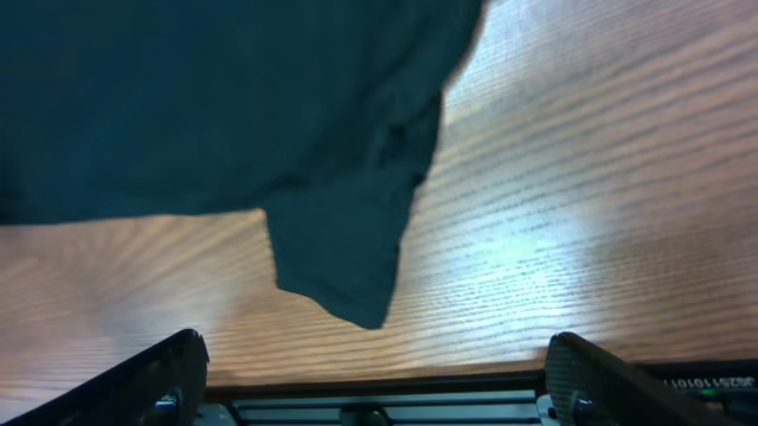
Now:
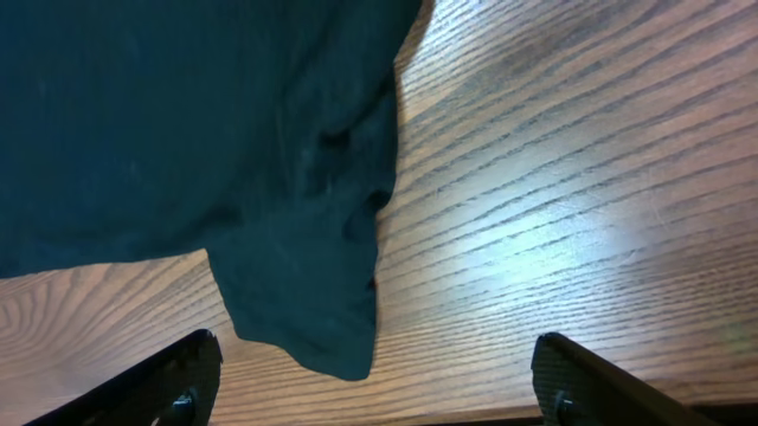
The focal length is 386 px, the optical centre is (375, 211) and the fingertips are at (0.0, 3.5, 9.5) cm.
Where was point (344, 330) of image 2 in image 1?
[370, 285]
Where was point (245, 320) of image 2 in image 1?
[288, 272]
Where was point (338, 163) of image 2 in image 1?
[396, 149]
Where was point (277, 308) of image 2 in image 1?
[317, 264]
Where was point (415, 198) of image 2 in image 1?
[441, 184]
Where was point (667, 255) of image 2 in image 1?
[619, 242]
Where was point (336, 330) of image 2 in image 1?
[364, 285]
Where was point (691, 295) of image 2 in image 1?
[633, 274]
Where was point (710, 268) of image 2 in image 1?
[647, 254]
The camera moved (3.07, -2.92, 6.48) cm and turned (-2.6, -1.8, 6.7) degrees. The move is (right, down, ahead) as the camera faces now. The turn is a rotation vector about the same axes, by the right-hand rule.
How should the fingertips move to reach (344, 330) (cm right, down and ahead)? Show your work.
Same point in image 1: (370, 285)
Lens distortion: small
With the camera's turn undone = (370, 285) rotated by (2.6, 1.8, -6.7) degrees = (390, 266)
Parallax in y = 266 - 330 = -64 px
Pixels from centre = 266 - 211 = 55 px
Depth = (focal length * move down - pixels from centre * move ahead) / parallax = (386 * (-2.92) - 55 * 6.48) / (-64) = (-1127.12 - 356.4) / (-64) = -1483.52 / (-64) = 23.2 cm
Right of the camera = (x - centre x) * depth / focal length = (344 - 375) * 23.2 / 386 = -1.9 cm
Down from the camera = (y - centre y) * depth / focal length = (330 - 211) * 23.2 / 386 = 7.2 cm
From the fingertips = (right, down, depth) - fingertips = (-1.9, 7.2, 23.2) - (0.0, 3.5, 9.5) = (-1.9, 3.7, 13.7) cm
Would closing now pinch that exact spot? no
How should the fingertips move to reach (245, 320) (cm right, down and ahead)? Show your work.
Same point in image 1: (288, 272)
Lens distortion: small
With the camera's turn undone = (288, 272) rotated by (2.6, 1.8, -6.7) degrees = (308, 263)
Parallax in x = 308 - 245 = 63 px
Pixels from centre = 308 - 375 = -67 px
Depth = (focal length * move right - pixels from centre * move ahead) / parallax = (386 * 3.07 - (-67) * 6.48) / 63 = (1185.02 - (-434.16)) / 63 = 1619.18 / 63 = 25.7 cm
Right of the camera = (x - centre x) * depth / focal length = (245 - 375) * 25.7 / 386 = -8.7 cm
Down from the camera = (y - centre y) * depth / focal length = (320 - 211) * 25.7 / 386 = 7.3 cm
From the fingertips = (right, down, depth) - fingertips = (-8.7, 7.3, 25.7) - (0.0, 3.5, 9.5) = (-8.7, 3.8, 16.2) cm
Would closing now pinch that exact spot? no
